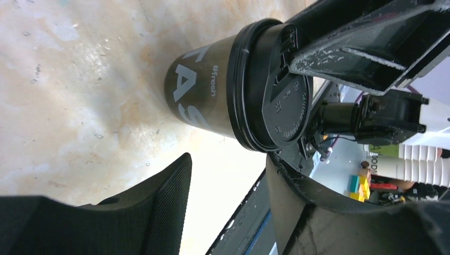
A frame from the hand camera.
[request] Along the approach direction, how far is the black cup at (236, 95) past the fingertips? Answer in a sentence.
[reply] The approach depth from the fingertips to the black cup at (236, 95) is about 11mm.
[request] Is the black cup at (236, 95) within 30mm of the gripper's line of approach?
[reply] No.
